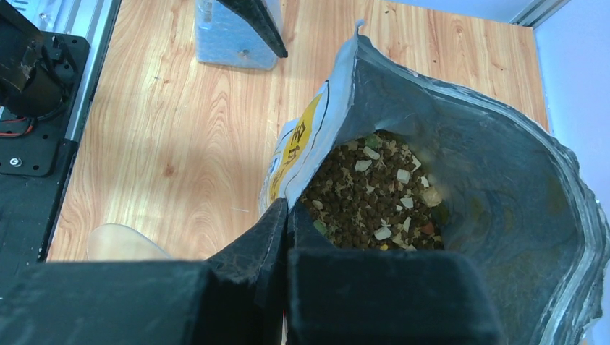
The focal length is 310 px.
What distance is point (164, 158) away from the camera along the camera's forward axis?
405 mm

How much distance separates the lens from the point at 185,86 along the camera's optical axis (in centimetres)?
43.7

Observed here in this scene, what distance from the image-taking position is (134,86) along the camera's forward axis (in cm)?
42.5

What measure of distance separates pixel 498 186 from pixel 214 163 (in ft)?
1.073

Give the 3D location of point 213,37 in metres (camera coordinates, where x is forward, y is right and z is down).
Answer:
(0.405, -0.120, -0.178)

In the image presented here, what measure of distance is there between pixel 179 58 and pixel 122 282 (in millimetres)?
479

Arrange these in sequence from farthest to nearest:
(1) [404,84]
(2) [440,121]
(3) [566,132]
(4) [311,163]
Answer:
(3) [566,132] → (2) [440,121] → (1) [404,84] → (4) [311,163]

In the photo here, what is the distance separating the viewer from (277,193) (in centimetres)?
16.3

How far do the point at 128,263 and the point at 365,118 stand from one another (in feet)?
0.649

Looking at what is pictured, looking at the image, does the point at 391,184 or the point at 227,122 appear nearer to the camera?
the point at 391,184

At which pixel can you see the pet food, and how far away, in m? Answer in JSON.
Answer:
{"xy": [363, 205], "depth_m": 0.276}

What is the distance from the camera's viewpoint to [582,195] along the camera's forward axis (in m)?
0.139

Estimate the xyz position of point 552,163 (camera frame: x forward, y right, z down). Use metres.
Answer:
(0.142, 0.114, -0.004)

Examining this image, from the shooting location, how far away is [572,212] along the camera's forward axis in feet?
0.468

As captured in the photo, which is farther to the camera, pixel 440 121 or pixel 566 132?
pixel 566 132

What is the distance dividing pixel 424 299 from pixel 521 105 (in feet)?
2.045

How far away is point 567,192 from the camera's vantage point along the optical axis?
5.62 inches

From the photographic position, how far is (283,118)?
1.475ft

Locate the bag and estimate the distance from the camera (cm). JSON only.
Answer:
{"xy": [497, 158], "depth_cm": 17.7}
